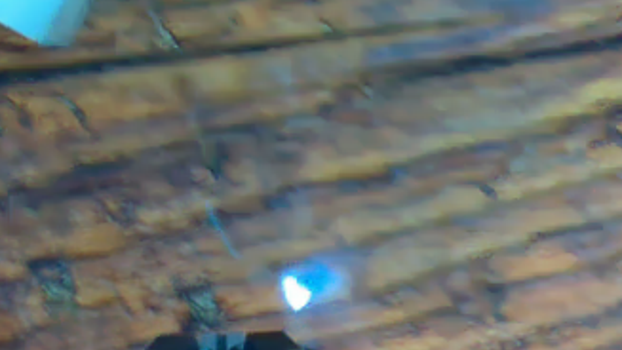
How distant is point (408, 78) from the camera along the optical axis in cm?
36.1

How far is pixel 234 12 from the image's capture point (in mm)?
347

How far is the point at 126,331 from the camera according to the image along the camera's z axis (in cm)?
36.5

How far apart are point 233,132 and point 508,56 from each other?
0.119 metres

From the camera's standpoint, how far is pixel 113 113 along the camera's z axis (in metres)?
0.348

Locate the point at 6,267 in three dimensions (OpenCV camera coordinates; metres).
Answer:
(-0.128, 0.039, 0.354)

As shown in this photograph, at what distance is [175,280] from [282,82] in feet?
0.313

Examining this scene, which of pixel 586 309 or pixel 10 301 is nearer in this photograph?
pixel 10 301

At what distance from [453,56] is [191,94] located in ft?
0.360

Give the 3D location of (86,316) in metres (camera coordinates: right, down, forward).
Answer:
(-0.095, 0.060, 0.362)

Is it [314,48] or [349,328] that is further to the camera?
[349,328]

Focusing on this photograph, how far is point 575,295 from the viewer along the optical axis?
38.7 centimetres

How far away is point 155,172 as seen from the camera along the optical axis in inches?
13.95

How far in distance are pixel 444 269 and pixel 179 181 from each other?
0.391 ft

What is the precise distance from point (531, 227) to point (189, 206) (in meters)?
0.146

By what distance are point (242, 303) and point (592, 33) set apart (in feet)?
0.605

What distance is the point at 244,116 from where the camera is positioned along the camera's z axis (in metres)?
0.355

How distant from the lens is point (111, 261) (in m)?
0.359

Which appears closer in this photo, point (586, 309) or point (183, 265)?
point (183, 265)

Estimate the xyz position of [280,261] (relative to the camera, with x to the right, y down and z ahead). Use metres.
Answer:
(-0.013, 0.037, 0.368)

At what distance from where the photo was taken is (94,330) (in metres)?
0.363
